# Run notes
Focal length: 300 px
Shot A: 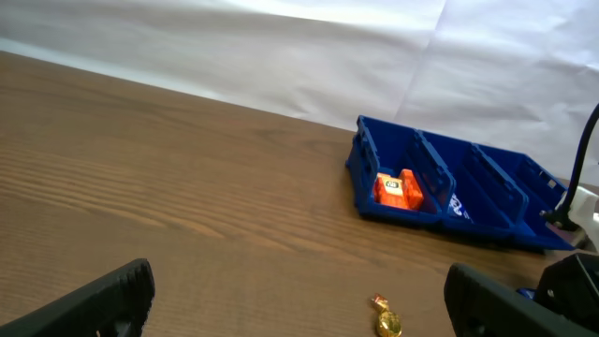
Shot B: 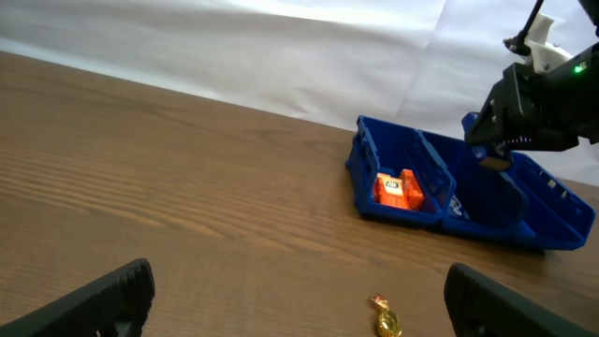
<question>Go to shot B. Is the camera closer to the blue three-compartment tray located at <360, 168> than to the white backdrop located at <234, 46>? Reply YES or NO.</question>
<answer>YES</answer>
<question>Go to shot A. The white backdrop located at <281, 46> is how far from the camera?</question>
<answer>535 mm</answer>
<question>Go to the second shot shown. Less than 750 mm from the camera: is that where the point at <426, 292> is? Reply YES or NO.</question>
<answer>YES</answer>
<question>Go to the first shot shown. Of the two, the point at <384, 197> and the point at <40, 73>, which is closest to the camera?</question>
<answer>The point at <384, 197></answer>
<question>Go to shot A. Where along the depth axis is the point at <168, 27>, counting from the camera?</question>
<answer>532 mm</answer>
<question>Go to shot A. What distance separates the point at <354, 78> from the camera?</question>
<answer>555 mm</answer>
